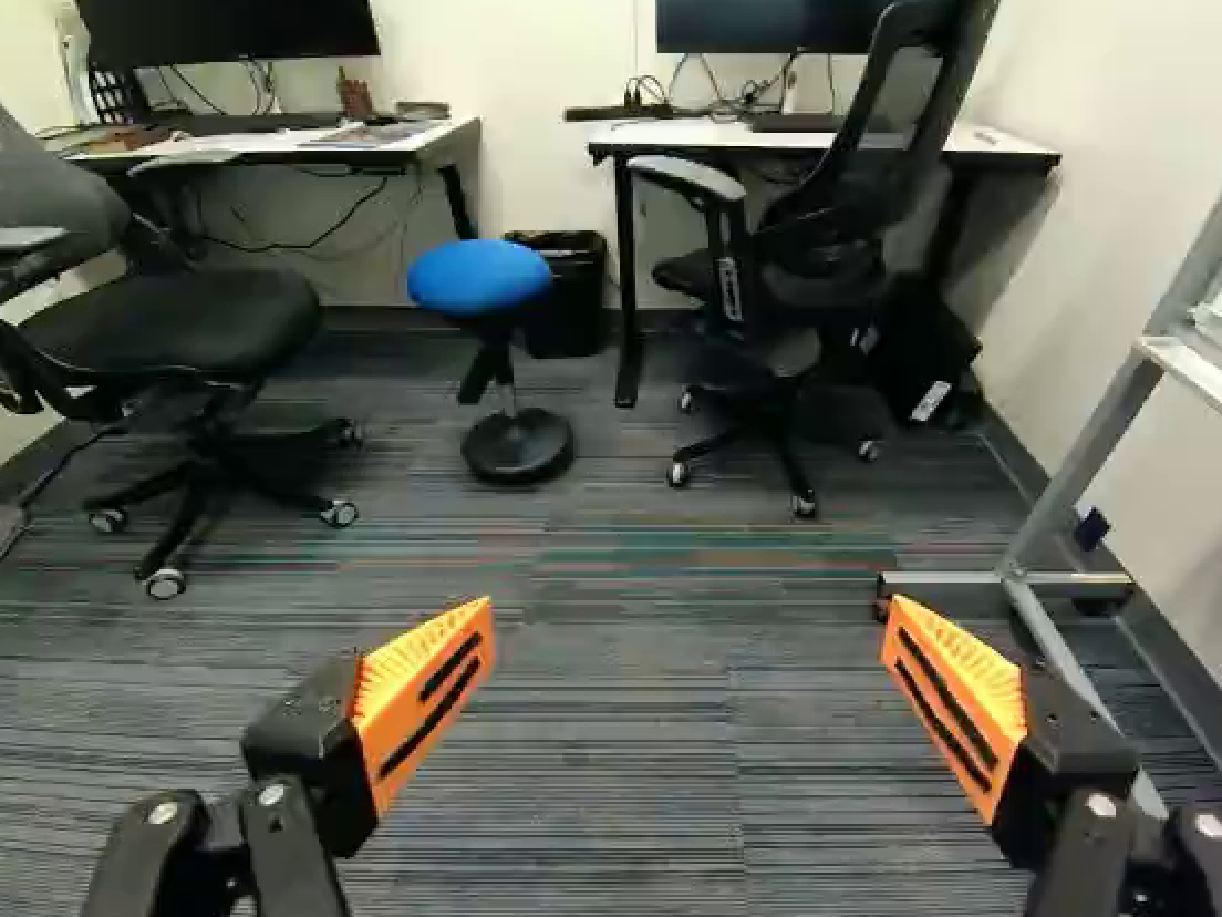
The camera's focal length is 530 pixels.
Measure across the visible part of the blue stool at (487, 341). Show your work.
Actual size ≈ 61.3 cm
Endpoints: (473, 239), (507, 484)
Apparent size = √((507 − 473)² + (484 − 239)²) = 247 px
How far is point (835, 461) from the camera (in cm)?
160.3
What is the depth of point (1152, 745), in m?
0.964
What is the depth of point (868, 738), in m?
0.975
